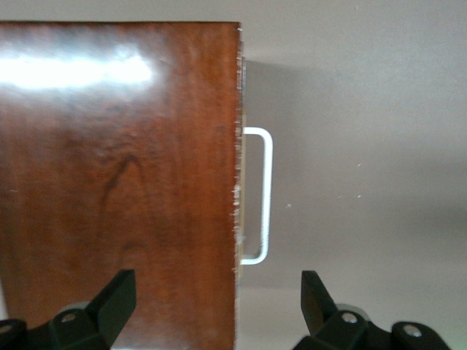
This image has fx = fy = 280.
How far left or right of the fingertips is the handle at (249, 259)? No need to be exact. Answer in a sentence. For the fingers to line up with the handle at (249, 259), the hand should shift 3 cm right.
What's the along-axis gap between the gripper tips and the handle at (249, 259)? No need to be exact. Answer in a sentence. In the gripper's forward direction, the gap from the tips to the handle at (249, 259) measures 35 cm.
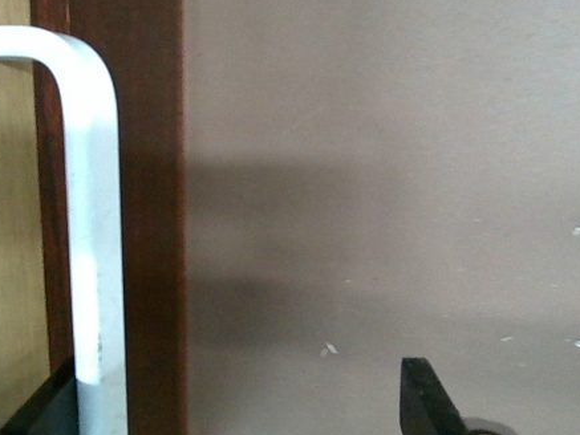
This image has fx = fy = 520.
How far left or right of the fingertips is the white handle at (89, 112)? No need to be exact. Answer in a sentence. For the fingers to line up with the white handle at (89, 112), the hand should shift 4 cm left.
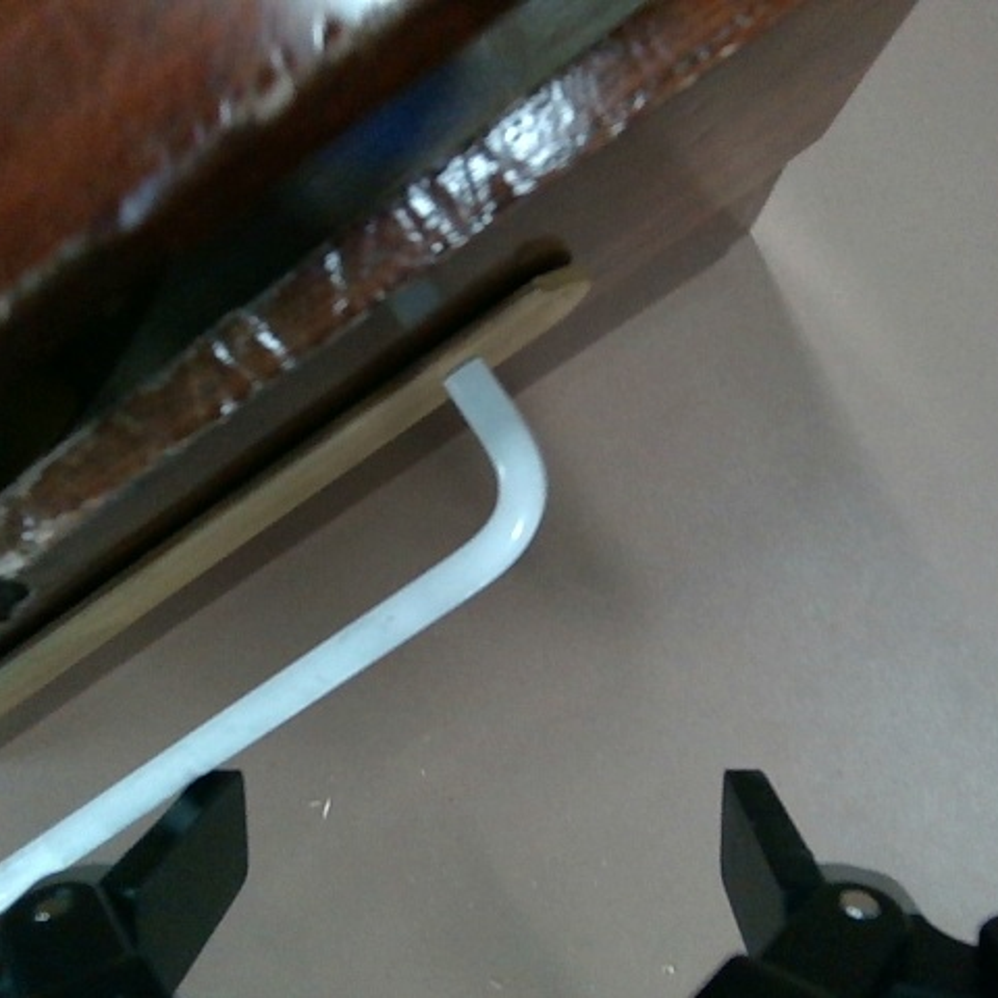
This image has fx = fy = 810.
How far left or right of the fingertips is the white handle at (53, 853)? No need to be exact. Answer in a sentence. For the fingers to line up with the white handle at (53, 853), the hand should shift 8 cm left.
